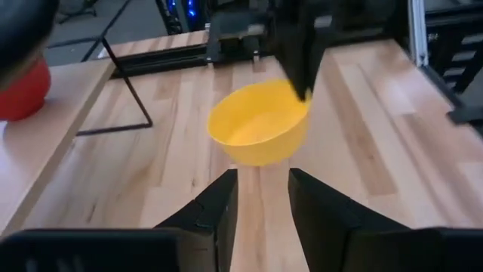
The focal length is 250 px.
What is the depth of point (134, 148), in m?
0.439
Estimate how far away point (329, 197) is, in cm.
7.6
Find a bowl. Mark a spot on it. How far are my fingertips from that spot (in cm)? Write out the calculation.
Where the fingertips would meet: at (265, 181), depth ≈ 11.0 cm
Bowl: at (257, 132), depth ≈ 30.5 cm
Forward = object depth − fingertip depth = 30.5 − 11.0 = 19.5 cm
Right of the fingertips ≈ 0.8 cm
Down from the fingertips ≈ -2.6 cm
Straight-line distance = √(forward² + right² + down²) = √(19.5² + 0.8² + (-2.6)²) = 19.7 cm
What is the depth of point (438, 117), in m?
0.382
